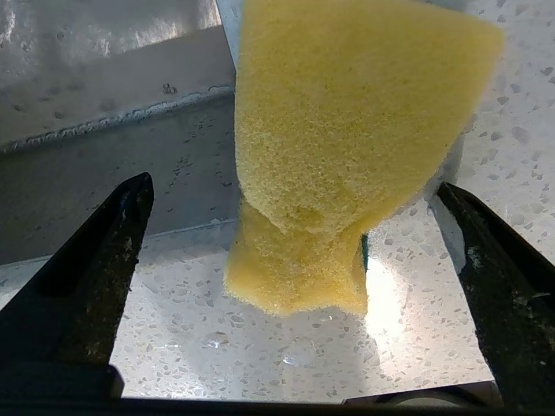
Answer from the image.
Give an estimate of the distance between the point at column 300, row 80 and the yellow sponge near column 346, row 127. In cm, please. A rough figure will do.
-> 2 centimetres
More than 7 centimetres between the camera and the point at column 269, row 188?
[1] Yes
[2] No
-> 1
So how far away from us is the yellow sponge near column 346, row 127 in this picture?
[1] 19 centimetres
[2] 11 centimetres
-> 2
